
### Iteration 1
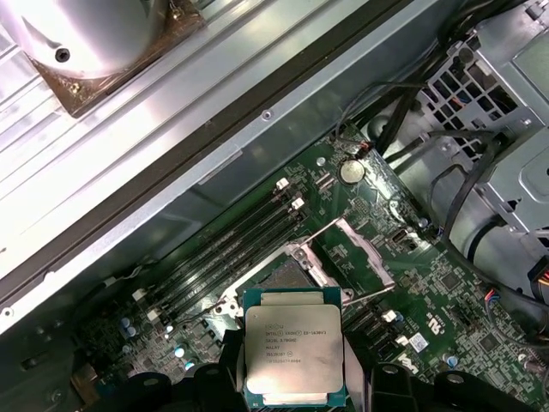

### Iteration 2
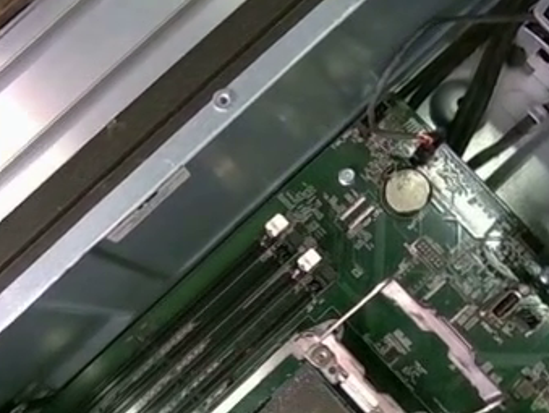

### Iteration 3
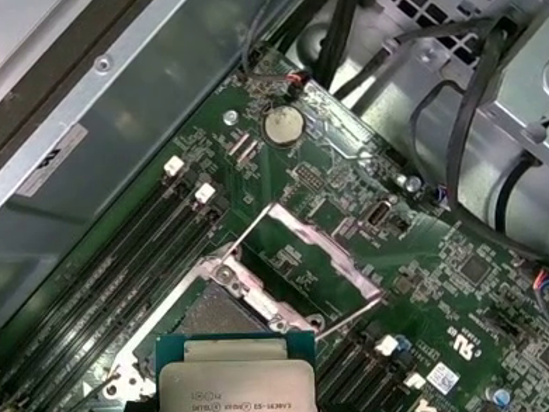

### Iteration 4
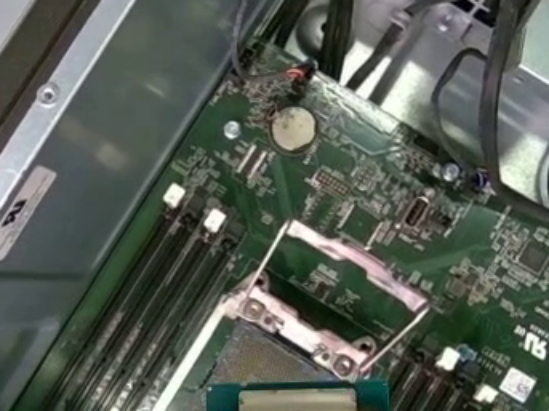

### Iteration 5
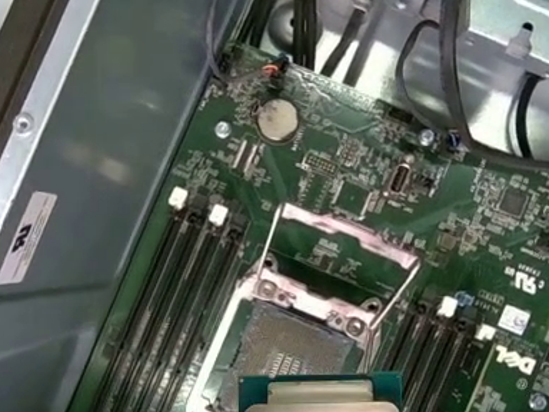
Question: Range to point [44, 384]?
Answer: 244mm.

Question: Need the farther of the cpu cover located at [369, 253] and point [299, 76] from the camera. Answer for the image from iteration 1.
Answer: The cpu cover located at [369, 253].

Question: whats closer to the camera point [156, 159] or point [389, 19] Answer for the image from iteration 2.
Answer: Point [156, 159].

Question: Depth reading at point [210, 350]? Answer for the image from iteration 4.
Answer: 278mm.

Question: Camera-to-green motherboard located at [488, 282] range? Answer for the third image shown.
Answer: 299mm.

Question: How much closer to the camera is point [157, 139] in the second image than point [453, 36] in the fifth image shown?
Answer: 67mm.

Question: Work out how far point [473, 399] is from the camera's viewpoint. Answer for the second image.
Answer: 275mm.

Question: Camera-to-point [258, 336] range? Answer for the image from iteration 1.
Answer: 148mm.

